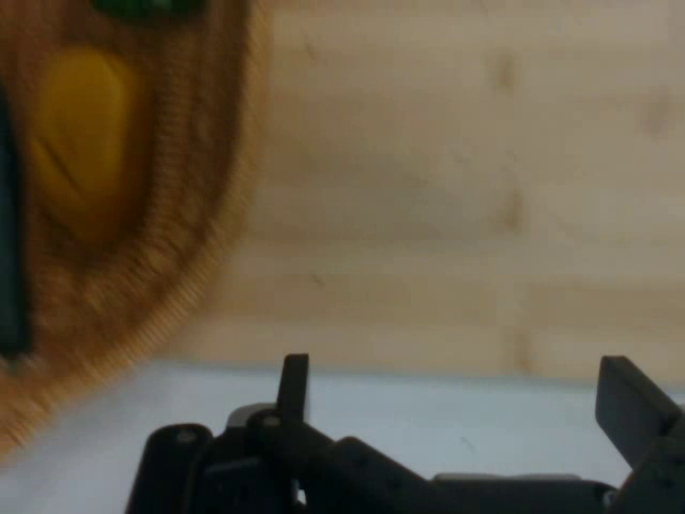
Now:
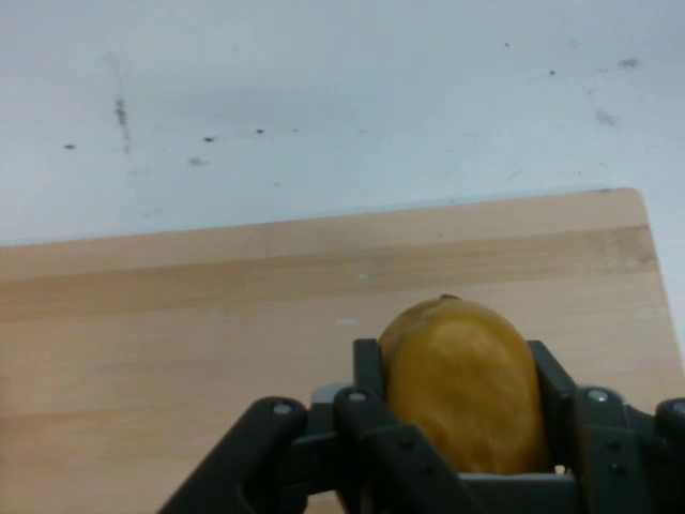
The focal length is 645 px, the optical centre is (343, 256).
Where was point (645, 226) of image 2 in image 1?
out of view
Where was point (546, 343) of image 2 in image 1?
out of view
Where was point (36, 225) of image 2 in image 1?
out of view
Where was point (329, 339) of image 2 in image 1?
out of view
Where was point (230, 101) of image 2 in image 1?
out of view
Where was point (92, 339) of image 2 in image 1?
out of view
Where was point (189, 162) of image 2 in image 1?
out of view
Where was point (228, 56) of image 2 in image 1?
out of view
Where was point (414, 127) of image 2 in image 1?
out of view
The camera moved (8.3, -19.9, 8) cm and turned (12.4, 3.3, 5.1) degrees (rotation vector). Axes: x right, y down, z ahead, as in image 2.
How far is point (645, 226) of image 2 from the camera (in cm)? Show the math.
In image 1: out of view, so can't triangulate
Depth: about 32.4 cm
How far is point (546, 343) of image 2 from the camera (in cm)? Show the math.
In image 1: out of view, so can't triangulate
Depth: about 30.7 cm
